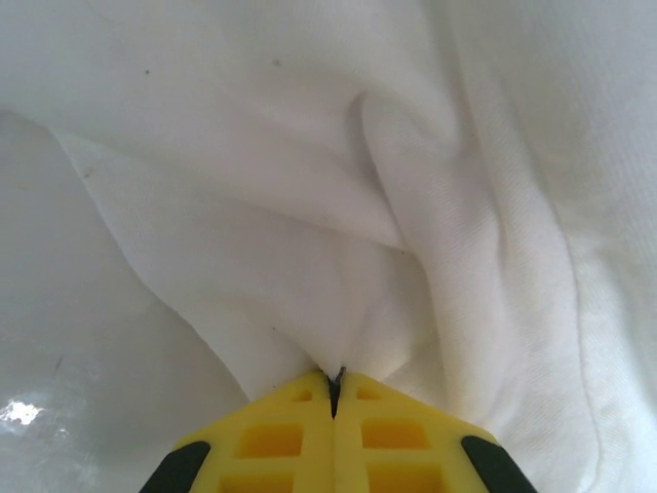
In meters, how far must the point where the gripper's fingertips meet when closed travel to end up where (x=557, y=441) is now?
0.056

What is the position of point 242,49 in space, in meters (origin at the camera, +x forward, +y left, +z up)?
(0.081, 0.017, 0.039)

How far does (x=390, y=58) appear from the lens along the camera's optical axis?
7.9cm

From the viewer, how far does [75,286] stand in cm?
8.5

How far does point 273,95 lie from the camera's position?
83 mm

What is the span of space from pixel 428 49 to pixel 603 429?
99 mm

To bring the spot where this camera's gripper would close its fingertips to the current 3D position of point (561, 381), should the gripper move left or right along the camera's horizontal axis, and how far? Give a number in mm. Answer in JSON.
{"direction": "right", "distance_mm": 54}

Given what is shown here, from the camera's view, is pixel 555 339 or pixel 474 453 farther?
pixel 555 339

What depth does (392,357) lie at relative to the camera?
0.093 metres

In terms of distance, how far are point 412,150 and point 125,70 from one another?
0.060 metres

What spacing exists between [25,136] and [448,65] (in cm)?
8.6

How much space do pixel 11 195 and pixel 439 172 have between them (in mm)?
87

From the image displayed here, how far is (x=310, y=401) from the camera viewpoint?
7.7cm

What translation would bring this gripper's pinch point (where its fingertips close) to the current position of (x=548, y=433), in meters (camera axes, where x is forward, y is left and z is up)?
(0.003, -0.052, -0.011)

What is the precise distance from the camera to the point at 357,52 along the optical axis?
78 mm

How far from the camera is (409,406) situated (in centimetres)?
7.4

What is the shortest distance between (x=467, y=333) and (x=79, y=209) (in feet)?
0.285

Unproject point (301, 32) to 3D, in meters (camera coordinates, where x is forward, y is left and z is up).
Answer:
(0.077, 0.005, 0.041)

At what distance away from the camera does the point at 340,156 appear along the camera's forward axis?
86 mm

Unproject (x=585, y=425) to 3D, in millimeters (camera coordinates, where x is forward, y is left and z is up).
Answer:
(98, -63, -44)

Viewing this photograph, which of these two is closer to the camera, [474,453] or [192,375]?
[474,453]

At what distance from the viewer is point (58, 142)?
81mm

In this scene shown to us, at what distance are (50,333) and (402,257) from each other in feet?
0.254

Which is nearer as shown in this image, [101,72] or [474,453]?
[474,453]
